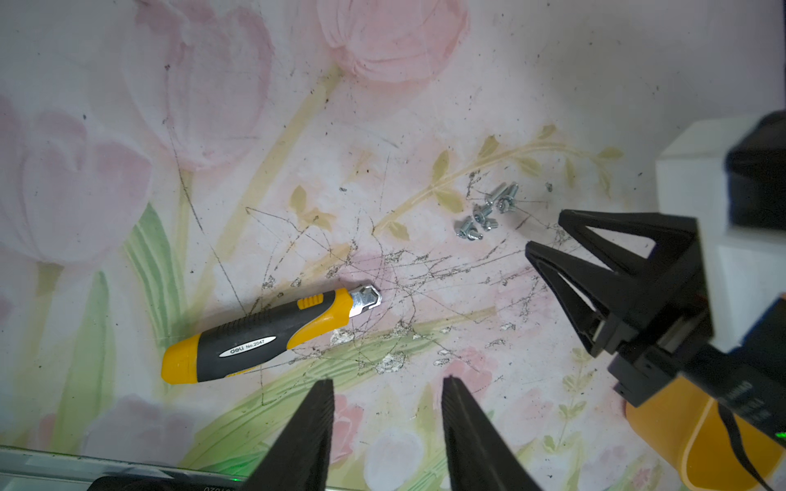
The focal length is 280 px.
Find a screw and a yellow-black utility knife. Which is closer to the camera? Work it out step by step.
Screw: pixel (495, 195), depth ≈ 24.0 cm
Yellow-black utility knife: pixel (238, 345), depth ≈ 19.5 cm
Compare the depths: 19.5 < 24.0
Closer: yellow-black utility knife
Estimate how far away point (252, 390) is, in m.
0.23
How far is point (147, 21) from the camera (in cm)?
16.8
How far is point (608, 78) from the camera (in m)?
0.25
